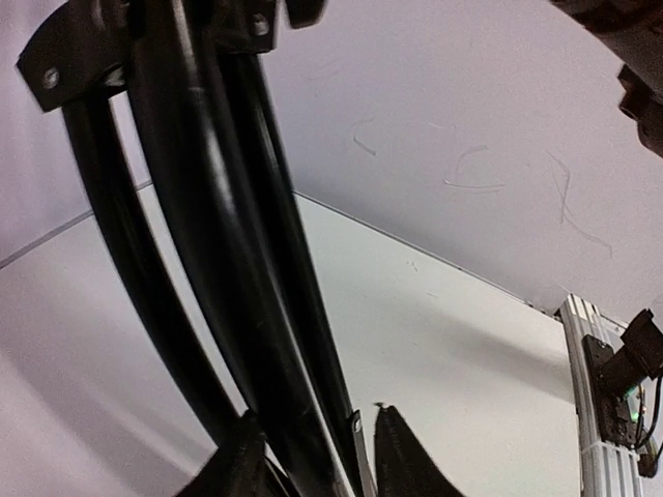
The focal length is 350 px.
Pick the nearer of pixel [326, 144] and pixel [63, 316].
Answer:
pixel [63, 316]
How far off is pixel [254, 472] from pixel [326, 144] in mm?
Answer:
555 mm
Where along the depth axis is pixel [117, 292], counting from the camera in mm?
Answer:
335 mm
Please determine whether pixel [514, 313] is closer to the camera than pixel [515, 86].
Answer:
no
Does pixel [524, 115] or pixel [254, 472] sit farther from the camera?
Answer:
pixel [524, 115]
